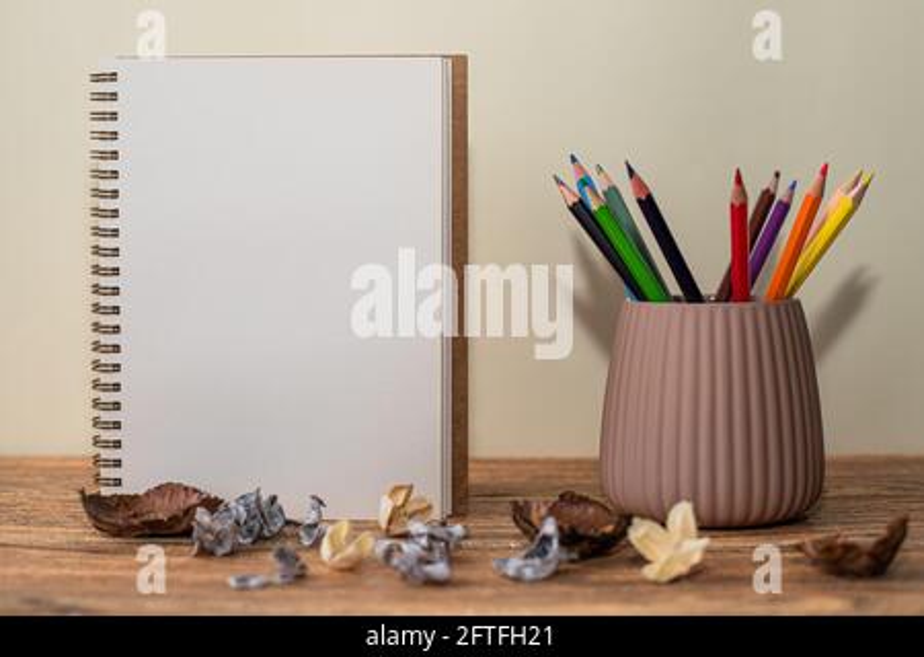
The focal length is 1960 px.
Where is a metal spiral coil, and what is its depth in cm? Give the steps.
Location: (107, 282)
Opposite edges: (103, 72), (107, 487)
Size in the image = sqrt((107 - 103)**2 + (487 - 72)**2) = 415 px
True size ~ 18.7 cm
Depth = focal length * true size / size in the image = 1960 * 18.7 / 415 = 88.3 cm
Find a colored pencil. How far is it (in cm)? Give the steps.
Location: (664, 237)
Opposite edges: (627, 163), (697, 302)
Size in the image = sqrt((697 - 627)**2 + (302 - 163)**2) = 156 px
True size ~ 7.0 cm
Depth = focal length * true size / size in the image = 1960 * 7.0 / 156 = 87.9 cm
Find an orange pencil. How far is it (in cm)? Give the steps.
Location: (797, 239)
Opposite edges: (771, 300), (826, 165)
Size in the image = sqrt((826 - 771)**2 + (300 - 165)**2) = 146 px
True size ~ 6.6 cm
Depth = focal length * true size / size in the image = 1960 * 6.6 / 146 = 88.6 cm
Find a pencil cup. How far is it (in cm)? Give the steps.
Location: (713, 413)
Opposite edges: (641, 302), (781, 520)
Size in the image = sqrt((781 - 641)**2 + (520 - 302)**2) = 259 px
True size ~ 11.2 cm
Depth = focal length * true size / size in the image = 1960 * 11.2 / 259 = 84.8 cm
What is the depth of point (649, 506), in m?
0.856
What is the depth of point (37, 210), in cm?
101.0
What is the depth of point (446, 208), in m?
0.869
